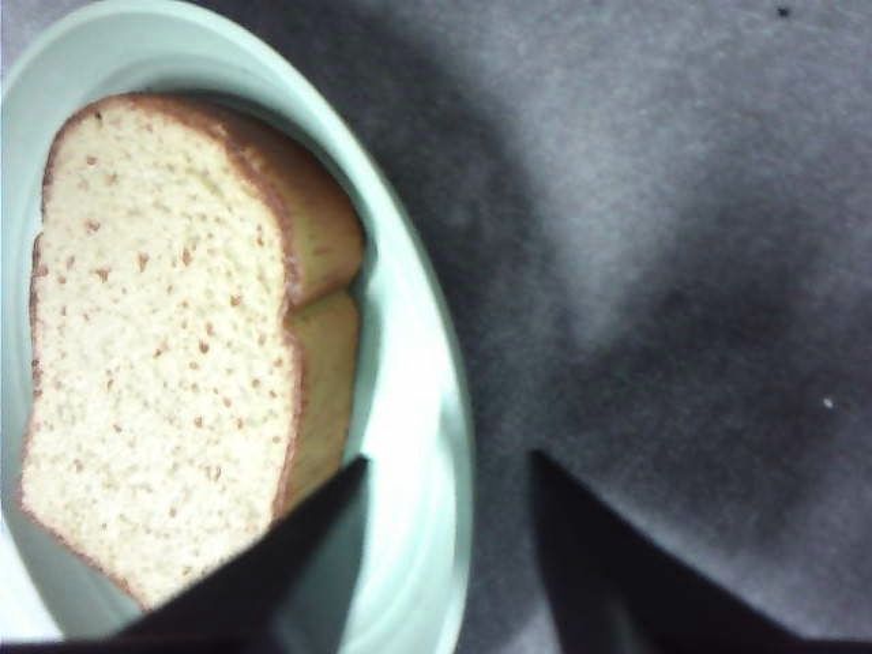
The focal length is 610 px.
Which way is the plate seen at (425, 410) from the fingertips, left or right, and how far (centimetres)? left: 0.6
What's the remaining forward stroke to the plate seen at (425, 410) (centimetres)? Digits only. 1.4
